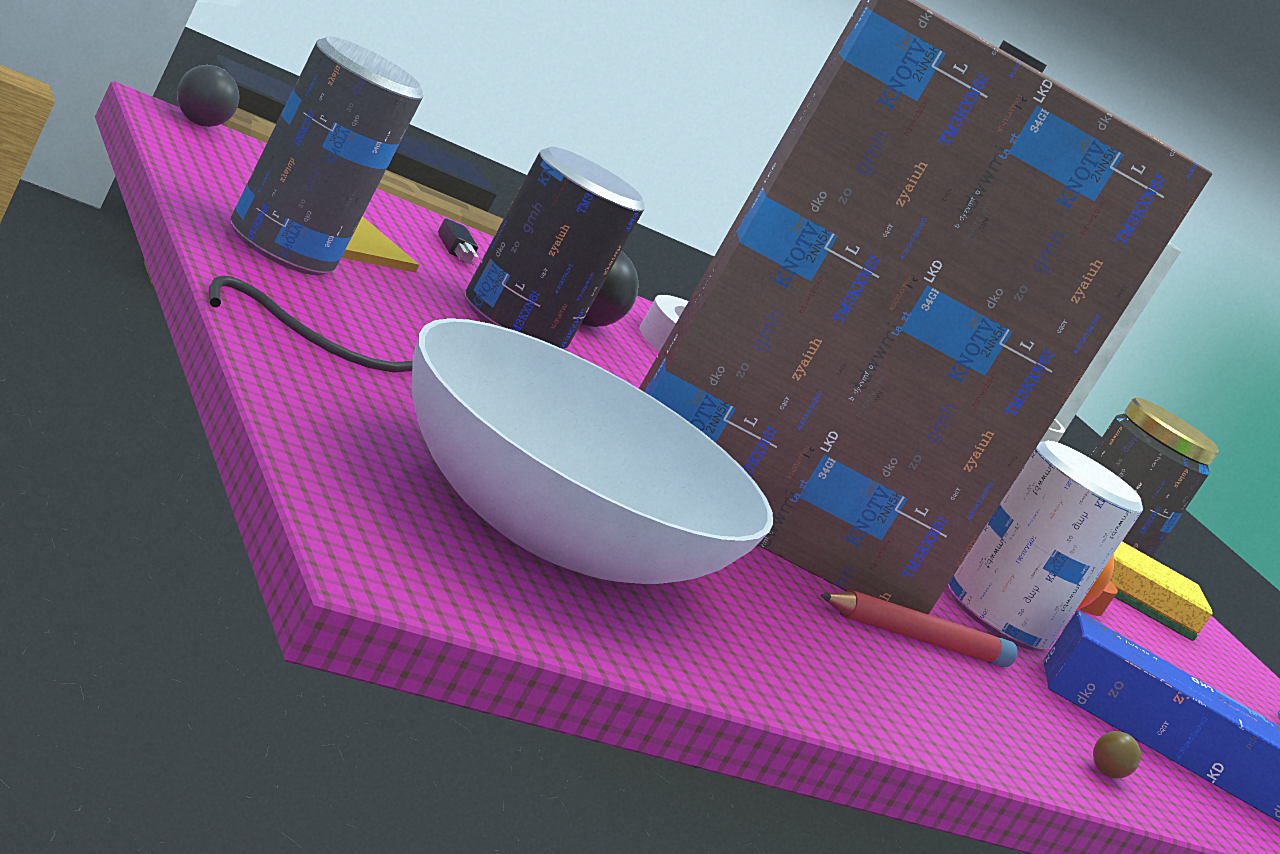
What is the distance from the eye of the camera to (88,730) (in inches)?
85.54

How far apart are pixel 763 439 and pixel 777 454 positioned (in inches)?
0.46

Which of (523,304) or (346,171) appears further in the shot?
(523,304)

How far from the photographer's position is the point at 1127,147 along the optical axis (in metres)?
1.003

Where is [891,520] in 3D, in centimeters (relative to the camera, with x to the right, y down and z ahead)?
(14.0, 5.2, 106.8)

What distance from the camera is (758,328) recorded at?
3.393 feet

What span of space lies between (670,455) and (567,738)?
1.827 m

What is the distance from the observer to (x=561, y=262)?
1.170m

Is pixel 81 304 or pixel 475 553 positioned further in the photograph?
pixel 81 304

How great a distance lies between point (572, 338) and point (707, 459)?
25.3 centimetres

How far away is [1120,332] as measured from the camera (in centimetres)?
426.6

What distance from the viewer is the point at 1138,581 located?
138.2cm

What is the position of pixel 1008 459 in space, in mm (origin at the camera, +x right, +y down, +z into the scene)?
(203, 18, 1056)

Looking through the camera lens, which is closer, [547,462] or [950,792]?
[950,792]

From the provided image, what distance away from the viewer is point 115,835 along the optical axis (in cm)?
202.7

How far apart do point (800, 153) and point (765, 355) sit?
0.364ft

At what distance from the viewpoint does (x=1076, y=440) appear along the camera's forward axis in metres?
6.978
